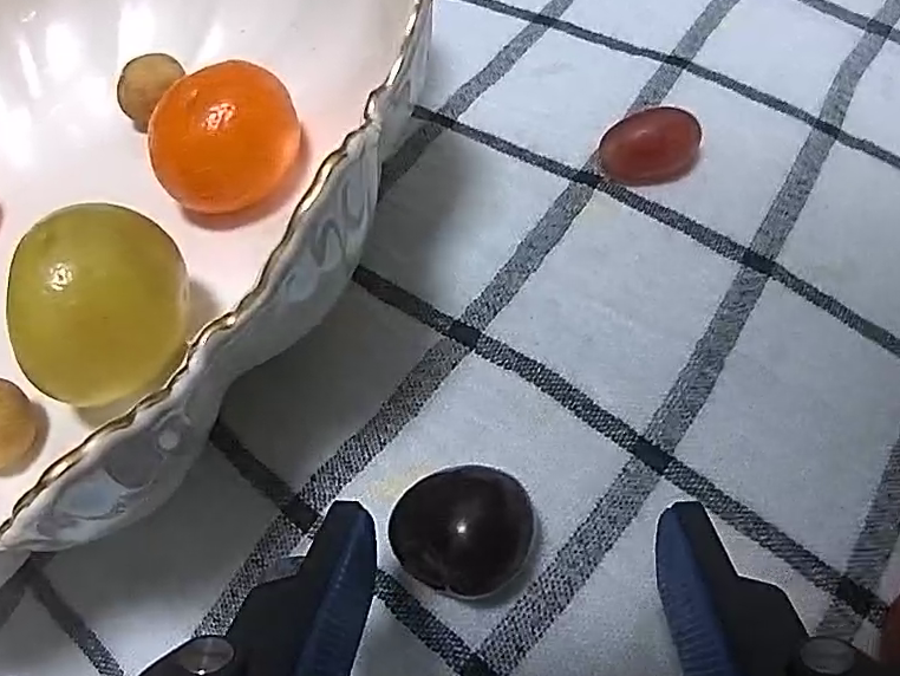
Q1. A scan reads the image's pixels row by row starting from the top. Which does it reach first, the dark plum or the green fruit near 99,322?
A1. the green fruit

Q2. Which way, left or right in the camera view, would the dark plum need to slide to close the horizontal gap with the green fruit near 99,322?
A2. left

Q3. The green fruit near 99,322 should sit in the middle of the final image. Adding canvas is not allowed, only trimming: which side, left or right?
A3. right

